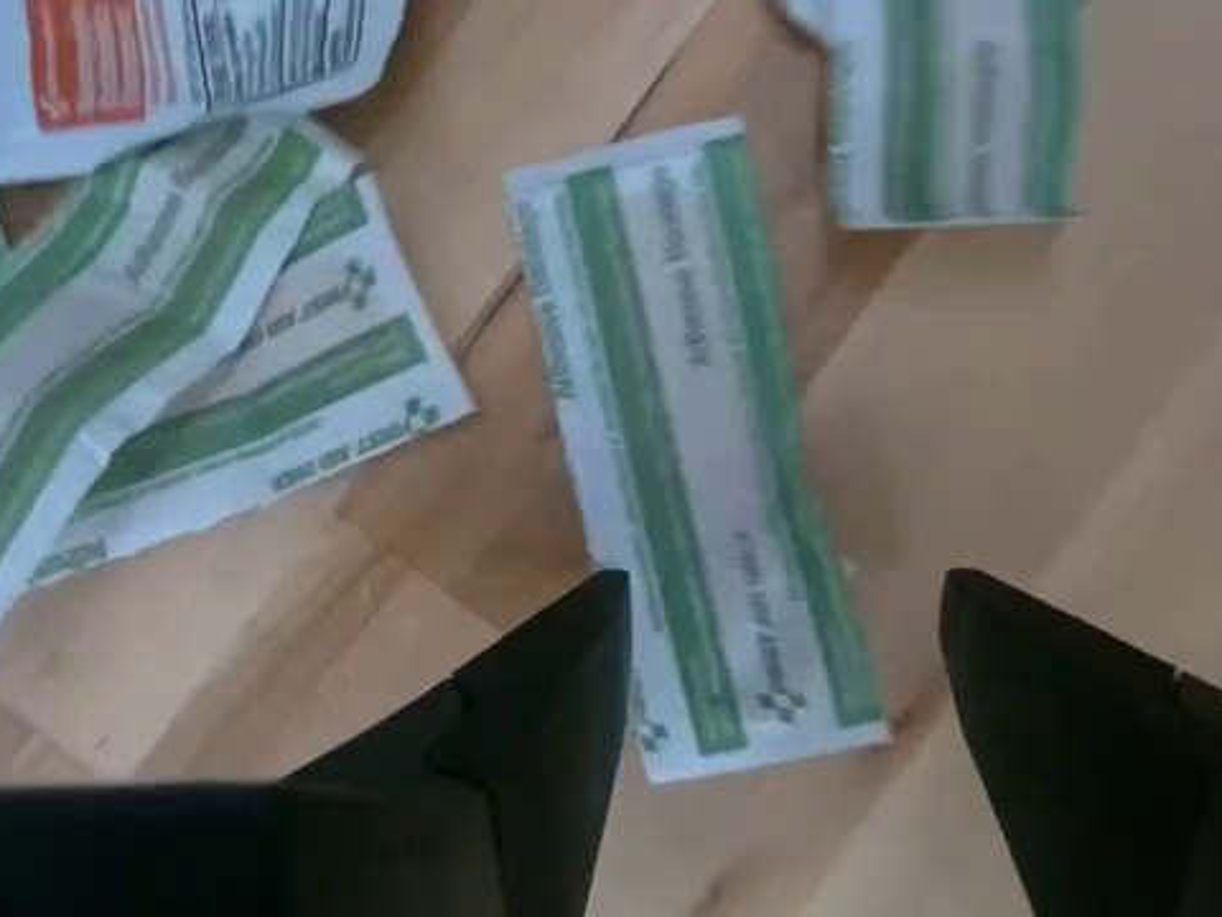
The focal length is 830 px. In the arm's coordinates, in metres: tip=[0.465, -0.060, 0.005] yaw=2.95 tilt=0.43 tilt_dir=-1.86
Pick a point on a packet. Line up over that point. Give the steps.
Packet: at (98, 75)
Going straight down, the gripper lands at: (788, 591)
Error right in the picture ≈ -0.100 m
Error up in the picture ≈ 0.073 m
Picture right, in the arm's axes = (cos(yaw), sin(yaw)) = (cos(2.95), sin(2.95)) = (-0.982, 0.190)
Picture up, in the arm's axes = (-sin(yaw), cos(yaw)) = (-0.190, -0.982)
Move = error right · picture right + error up · picture up = -0.100 · (-0.982, 0.190) + 0.073 · (-0.190, -0.982) = (0.084, -0.091) m
Goal = tip + move = (0.465, -0.060) + (0.084, -0.091) = (0.549, -0.151) m
Distance to move = √(0.084² + (-0.091)²) = 0.124 m
Lined up before moving (within 0.02 m)? 0.124 ≥ 0.02, so no
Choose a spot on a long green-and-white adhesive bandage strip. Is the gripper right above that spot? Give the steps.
Long green-and-white adhesive bandage strip: at (650, 276)
Going straight down, the gripper lands at: (788, 591)
Error right in the picture ≈ -0.020 m
Error up in the picture ≈ 0.045 m
Picture right, in the arm's axes = (cos(yaw), sin(yaw)) = (cos(2.95), sin(2.95)) = (-0.982, 0.190)
Picture up, in the arm's axes = (-sin(yaw), cos(yaw)) = (-0.190, -0.982)
Move = error right · picture right + error up · picture up = -0.020 · (-0.982, 0.190) + 0.045 · (-0.190, -0.982) = (0.011, -0.048) m
Goal = tip + move = (0.465, -0.060) + (0.011, -0.048) = (0.476, -0.108) m
Distance to move = √(0.011² + (-0.048)²) = 0.049 m
Lined up (within 0.02 m)? 0.049 ≥ 0.02, so no
